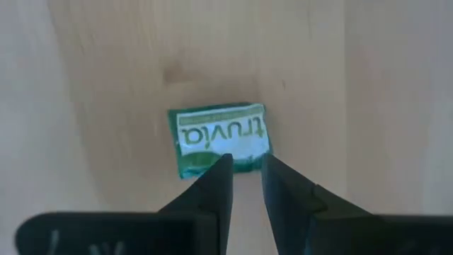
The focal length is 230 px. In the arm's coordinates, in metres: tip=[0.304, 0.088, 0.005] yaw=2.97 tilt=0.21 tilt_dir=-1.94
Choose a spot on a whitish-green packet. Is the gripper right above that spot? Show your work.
Whitish-green packet: at (219, 129)
Spot straight below the gripper: (247, 165)
Offset right in the image ≈ -0.013 m
Offset up in the image ≈ 0.017 m
Image right, in the arm's axes = (cos(yaw), sin(yaw)) = (cos(2.97), sin(2.97)) = (-0.985, 0.171)
Image up, in the arm's axes = (-sin(yaw), cos(yaw)) = (-0.171, -0.985)
Move = offset right * image right + offset up * image up = -0.013 * (-0.985, 0.171) + 0.017 * (-0.171, -0.985) = (0.010, -0.019) m
New position = tip + move = (0.304, 0.088) + (0.010, -0.019) = (0.314, 0.069) m
Distance to move = sqrt(0.010^2 + (-0.019)^2) = 0.021 m
Lined up (within 0.02 m)? 0.021 >= 0.02, so no
